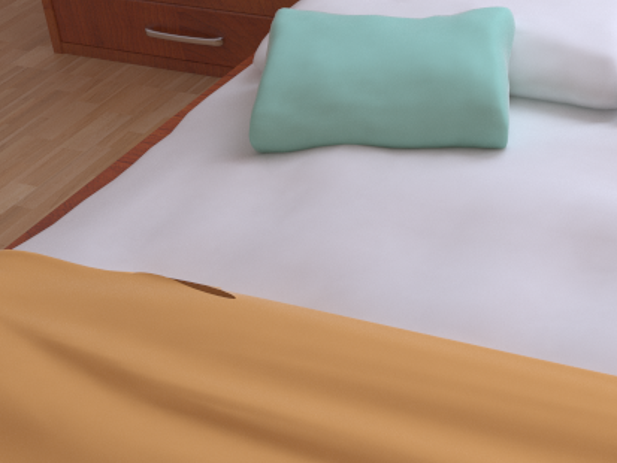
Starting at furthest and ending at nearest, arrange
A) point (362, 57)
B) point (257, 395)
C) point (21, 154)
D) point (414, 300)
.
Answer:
point (21, 154) → point (362, 57) → point (414, 300) → point (257, 395)

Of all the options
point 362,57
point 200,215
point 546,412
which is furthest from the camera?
point 362,57

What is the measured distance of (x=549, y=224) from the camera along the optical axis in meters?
1.83

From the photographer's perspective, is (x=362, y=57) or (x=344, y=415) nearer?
(x=344, y=415)

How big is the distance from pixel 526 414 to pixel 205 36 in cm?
177

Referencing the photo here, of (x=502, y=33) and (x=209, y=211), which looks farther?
(x=502, y=33)

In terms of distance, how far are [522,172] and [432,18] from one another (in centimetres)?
38

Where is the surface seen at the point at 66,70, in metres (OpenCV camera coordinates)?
(-0.57, -0.39, 3.23)

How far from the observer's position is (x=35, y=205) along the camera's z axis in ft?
8.87

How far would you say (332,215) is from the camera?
1.93 metres

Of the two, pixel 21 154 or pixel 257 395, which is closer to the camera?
pixel 257 395

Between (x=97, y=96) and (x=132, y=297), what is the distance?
1.38 m

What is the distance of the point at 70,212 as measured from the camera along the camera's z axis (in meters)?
2.07

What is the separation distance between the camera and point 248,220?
1.96 meters

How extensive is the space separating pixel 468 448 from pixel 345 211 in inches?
22.1

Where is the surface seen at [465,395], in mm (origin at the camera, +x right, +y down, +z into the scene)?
(179, 186, 1517)

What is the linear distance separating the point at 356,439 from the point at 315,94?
2.41ft

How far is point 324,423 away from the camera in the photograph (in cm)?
151

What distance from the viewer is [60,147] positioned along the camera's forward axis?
2.90 meters

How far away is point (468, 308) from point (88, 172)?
4.27 ft

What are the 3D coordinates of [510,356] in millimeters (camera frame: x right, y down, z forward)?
(240, 149, 1580)

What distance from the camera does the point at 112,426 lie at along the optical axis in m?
1.57

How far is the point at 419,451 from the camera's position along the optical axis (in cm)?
145
